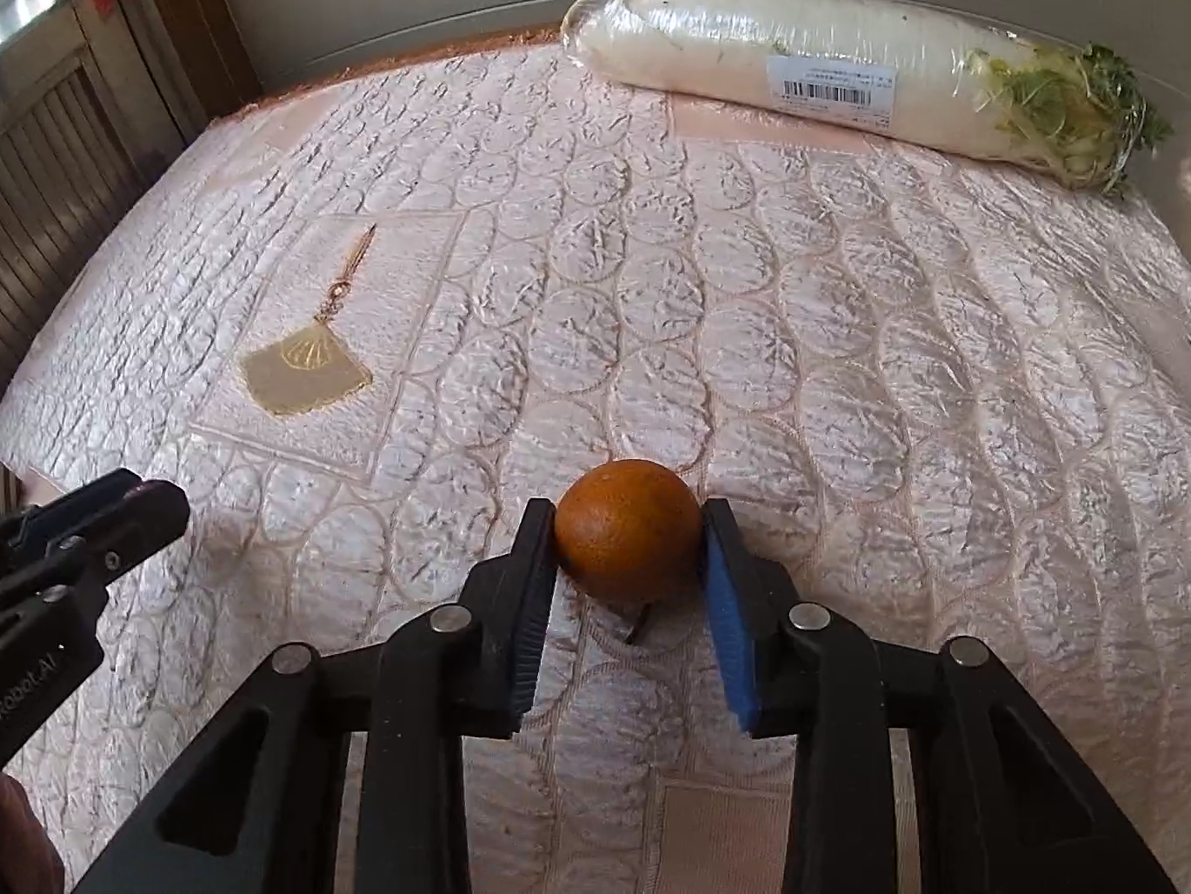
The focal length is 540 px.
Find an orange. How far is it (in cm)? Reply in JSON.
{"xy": [629, 530], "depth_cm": 10.2}
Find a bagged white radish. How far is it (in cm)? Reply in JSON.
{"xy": [909, 71], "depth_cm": 17.9}
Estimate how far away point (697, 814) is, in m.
0.087
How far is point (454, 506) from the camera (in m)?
0.141
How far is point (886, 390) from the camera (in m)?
0.144
